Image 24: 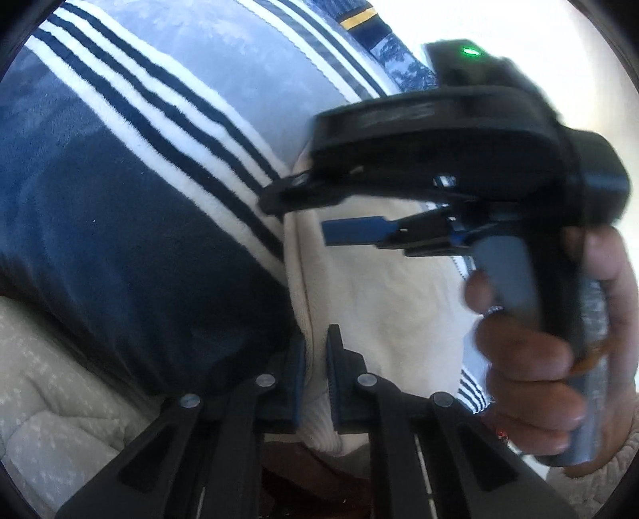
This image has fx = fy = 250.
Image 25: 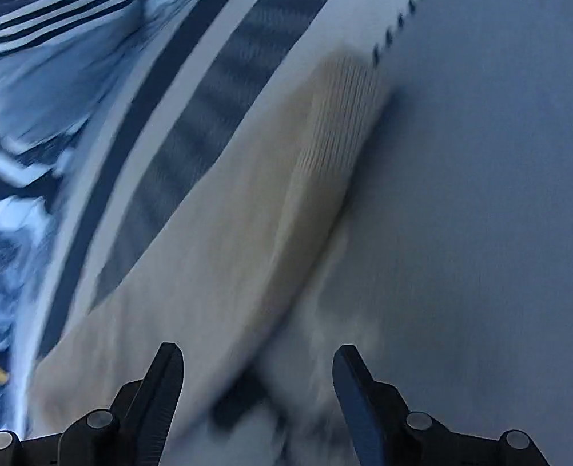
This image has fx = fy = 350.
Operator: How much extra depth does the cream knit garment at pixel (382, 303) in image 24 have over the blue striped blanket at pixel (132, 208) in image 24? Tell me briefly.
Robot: 11.9 cm, approximately.
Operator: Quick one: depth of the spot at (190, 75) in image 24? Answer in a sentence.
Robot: It's roughly 12.3 cm from the lens.
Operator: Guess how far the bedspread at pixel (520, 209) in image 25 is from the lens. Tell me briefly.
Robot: Estimated at 12.1 cm.
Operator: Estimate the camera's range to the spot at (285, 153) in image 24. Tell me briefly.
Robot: 18.0 cm from the camera.
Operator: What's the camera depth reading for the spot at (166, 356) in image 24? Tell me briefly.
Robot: 10.3 cm or so.
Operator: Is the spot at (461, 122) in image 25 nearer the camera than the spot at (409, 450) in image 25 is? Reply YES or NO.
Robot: NO
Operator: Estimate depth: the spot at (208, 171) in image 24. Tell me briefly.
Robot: Roughly 12.8 cm from the viewpoint.
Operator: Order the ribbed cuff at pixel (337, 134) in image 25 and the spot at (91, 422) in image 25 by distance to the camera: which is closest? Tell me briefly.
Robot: Looks like the spot at (91, 422) in image 25.
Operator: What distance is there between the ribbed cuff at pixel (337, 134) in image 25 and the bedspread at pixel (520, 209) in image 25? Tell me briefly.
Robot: Around 9.4 cm, point to point.
